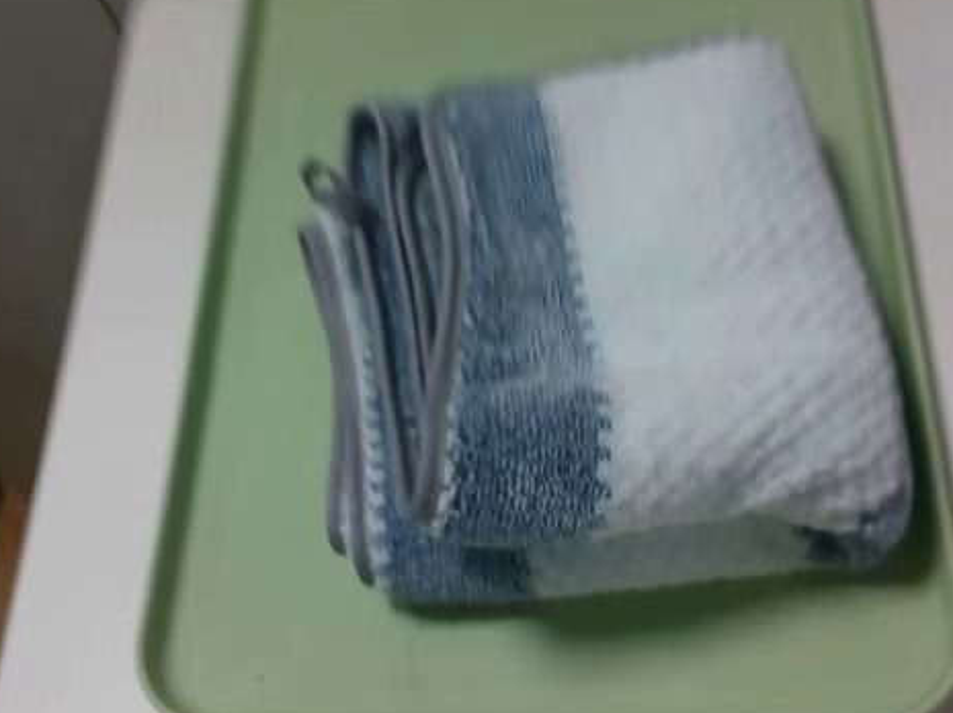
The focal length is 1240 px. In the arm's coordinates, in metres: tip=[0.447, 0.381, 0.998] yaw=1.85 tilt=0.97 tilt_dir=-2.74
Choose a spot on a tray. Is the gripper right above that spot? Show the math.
Tray: at (242, 517)
Where the gripper would land: below the image
Gap right in the image ≈ -0.116 m
Gap up in the image ≈ 0.134 m
Image right, in the arm's axes = (cos(yaw), sin(yaw)) = (cos(1.85), sin(1.85)) = (-0.276, 0.961)
Image up, in the arm's axes = (-sin(yaw), cos(yaw)) = (-0.961, -0.276)
Move = gap right × image right + gap up × image up = -0.116 × (-0.276, 0.961) + 0.134 × (-0.961, -0.276) = (-0.097, -0.148) m
Goal = tip + move = (0.447, 0.381) + (-0.097, -0.148) = (0.350, 0.233) m
Length of the move = √((-0.097)² + (-0.148)²) = 0.177 m
Lined up (within 0.02 m)? 0.177 ≥ 0.02, so no
